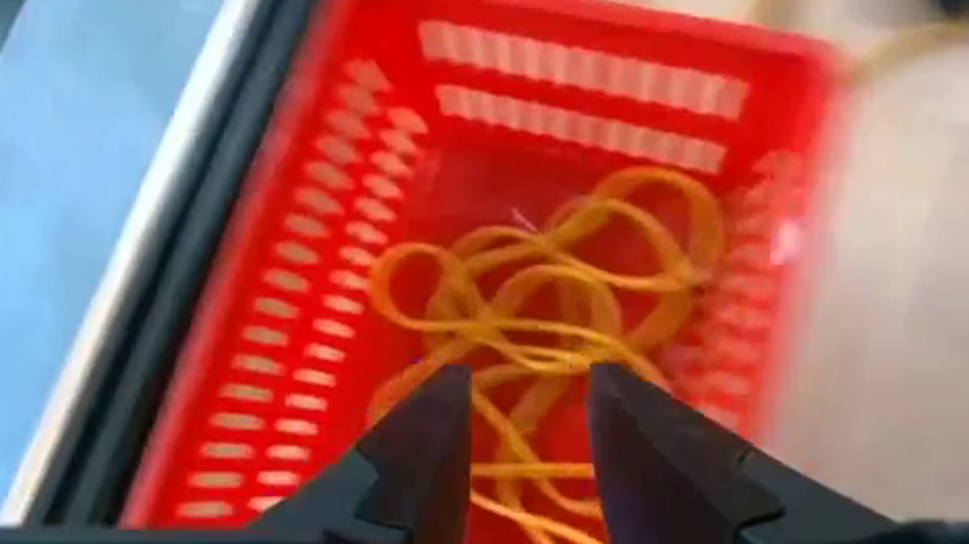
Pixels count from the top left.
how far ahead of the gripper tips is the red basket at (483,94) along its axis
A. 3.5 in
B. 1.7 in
A
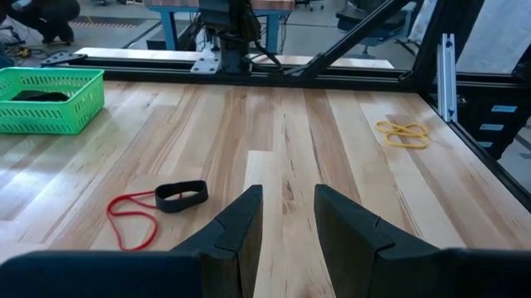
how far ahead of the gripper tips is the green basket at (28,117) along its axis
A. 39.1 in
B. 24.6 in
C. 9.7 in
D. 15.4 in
C
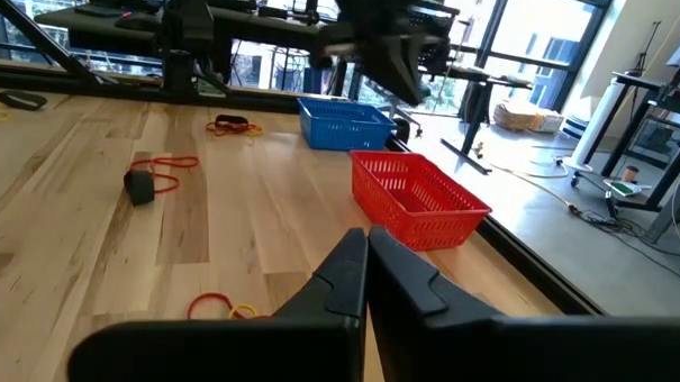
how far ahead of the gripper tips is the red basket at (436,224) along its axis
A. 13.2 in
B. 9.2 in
B
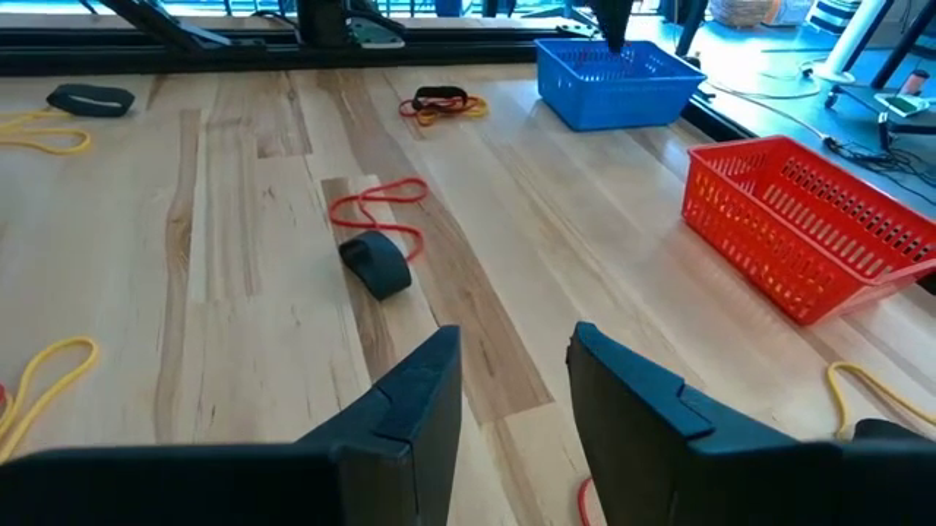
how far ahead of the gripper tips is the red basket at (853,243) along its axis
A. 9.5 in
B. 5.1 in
A
